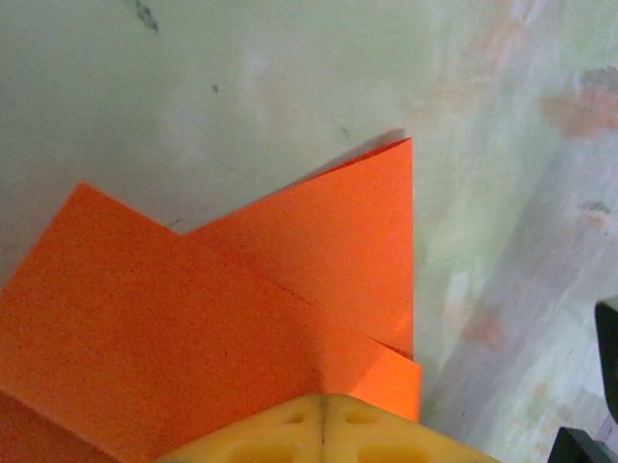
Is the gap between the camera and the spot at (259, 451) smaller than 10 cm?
Yes.
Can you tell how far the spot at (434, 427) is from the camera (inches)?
5.6 in.
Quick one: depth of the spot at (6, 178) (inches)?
1.8 in.
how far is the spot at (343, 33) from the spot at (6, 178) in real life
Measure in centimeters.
5.1 cm.
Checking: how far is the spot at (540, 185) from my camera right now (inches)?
6.1 in.
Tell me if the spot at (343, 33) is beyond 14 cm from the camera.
No.
